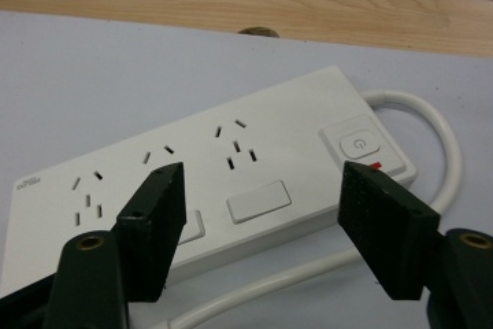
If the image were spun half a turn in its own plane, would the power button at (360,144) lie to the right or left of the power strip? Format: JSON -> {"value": "left"}
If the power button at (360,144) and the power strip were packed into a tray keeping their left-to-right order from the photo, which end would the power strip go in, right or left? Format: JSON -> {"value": "left"}
